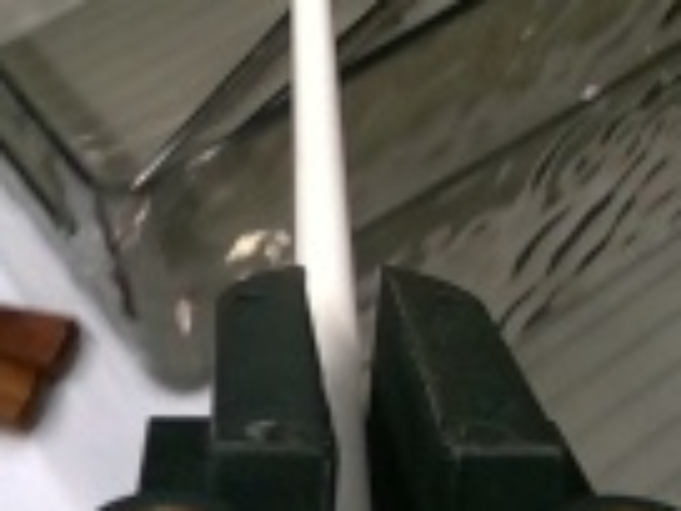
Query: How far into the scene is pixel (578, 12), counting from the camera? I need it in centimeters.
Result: Approximately 26.5 centimeters.
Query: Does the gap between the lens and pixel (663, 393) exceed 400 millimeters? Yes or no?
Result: No.
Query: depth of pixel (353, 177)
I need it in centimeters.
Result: Approximately 24.6 centimeters.
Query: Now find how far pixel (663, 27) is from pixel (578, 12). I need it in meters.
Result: Approximately 0.044 meters.
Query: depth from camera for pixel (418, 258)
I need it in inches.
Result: Approximately 8.5 inches.
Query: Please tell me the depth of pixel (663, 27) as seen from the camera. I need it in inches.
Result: Approximately 11.7 inches.
